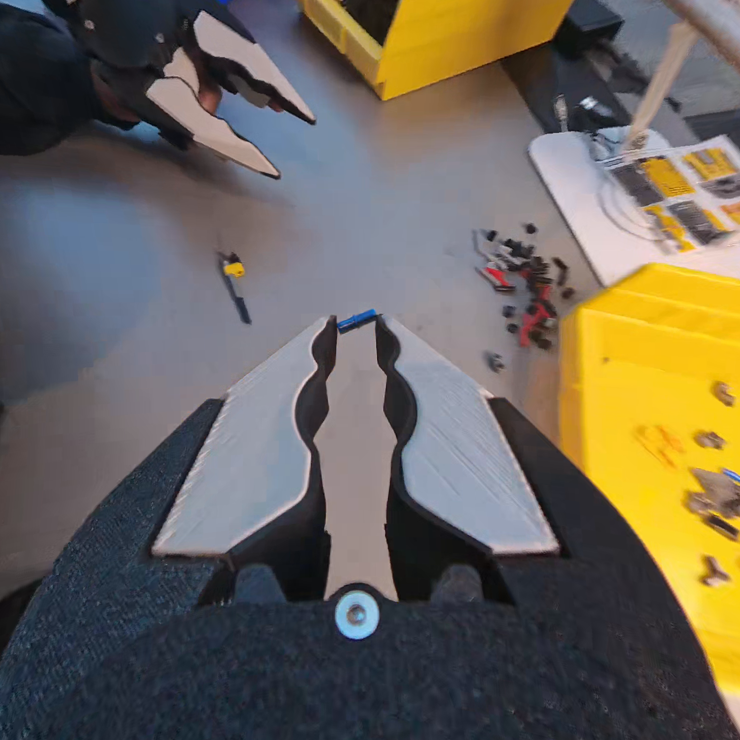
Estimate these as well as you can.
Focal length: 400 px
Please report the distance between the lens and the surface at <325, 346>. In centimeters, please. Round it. Around 12 cm
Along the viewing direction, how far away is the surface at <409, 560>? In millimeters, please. Around 260 mm
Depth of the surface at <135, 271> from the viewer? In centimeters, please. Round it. Around 32 cm
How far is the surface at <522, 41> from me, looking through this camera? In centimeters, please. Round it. Around 47 cm
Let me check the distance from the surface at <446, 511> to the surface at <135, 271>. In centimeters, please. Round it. Around 34 cm
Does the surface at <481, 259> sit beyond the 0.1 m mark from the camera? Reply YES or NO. YES
